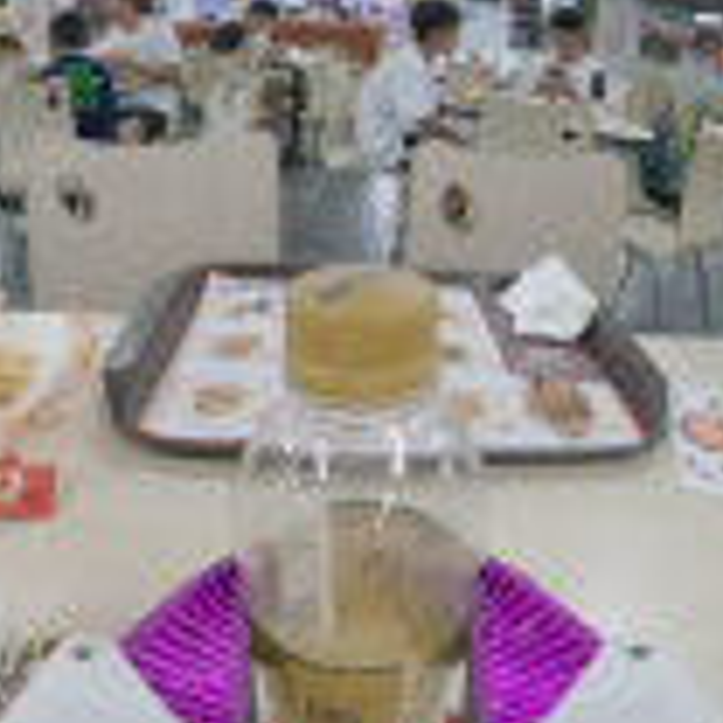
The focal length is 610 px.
What is the depth value of the surface at (392,517) in millimeters? Leave out the unit. Answer: 95
How far away from the viewer does the surface at (59,608) sit in millimeters? Leave out the unit. Answer: 265
The tall bottle at (364,580) is how far from the camera in millimeters? Leave out the unit. Answer: 97
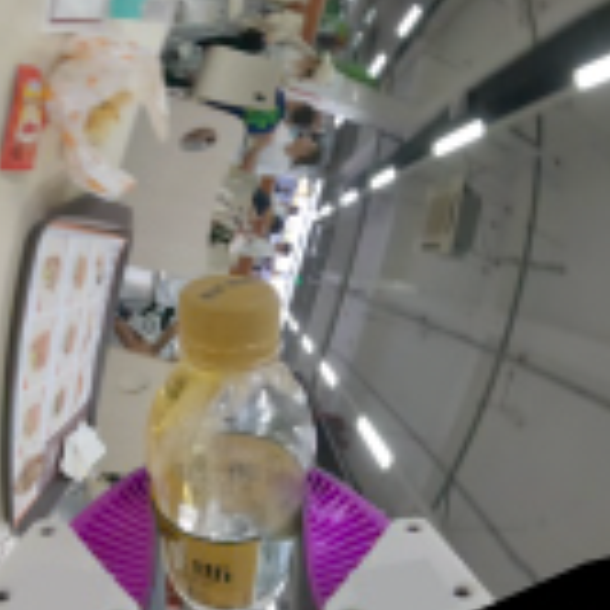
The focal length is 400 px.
What is the depth value of the small red-and-white packet at (34,116) in millimeters? Leave out the unit. Answer: 228
How far away from the viewer does the flat rectangular tray at (61,318) sit in millimeters? Leave out the unit. Answer: 395
The bottle at (227,424) is how far from the camera in millimeters? Leave out the unit. Answer: 92
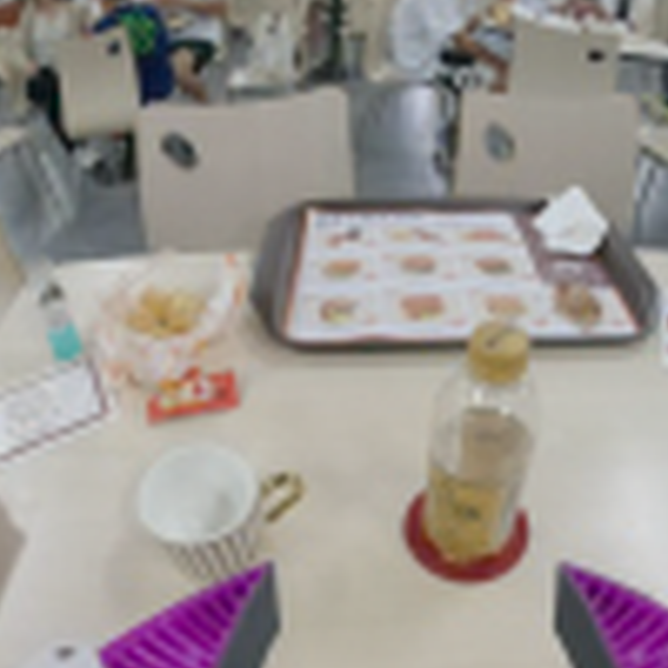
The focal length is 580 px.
What is the depth value of the red coaster at (470,564) in millimeters? Leave out the unit. Answer: 366
How far away from the viewer does the surface at (317,317) sit in millimeters? Leave out the unit. Answer: 590
The surface at (76,30) is how far from the camera in millimeters? Leave out the unit. Answer: 2518
